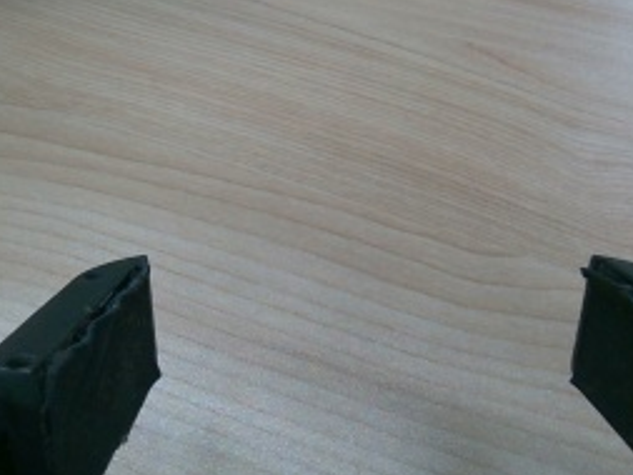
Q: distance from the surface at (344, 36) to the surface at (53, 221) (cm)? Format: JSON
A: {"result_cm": 12.8}
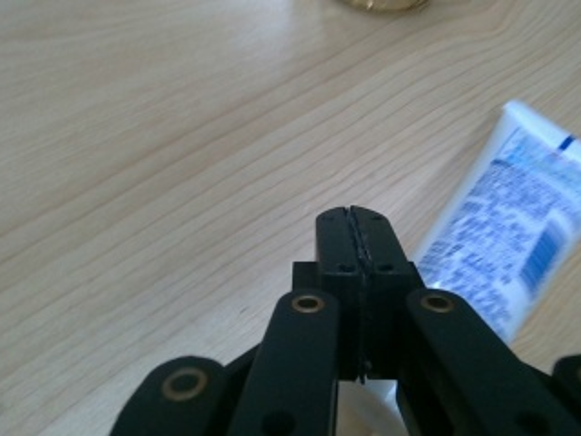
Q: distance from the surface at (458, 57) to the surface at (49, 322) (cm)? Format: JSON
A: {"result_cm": 22.5}
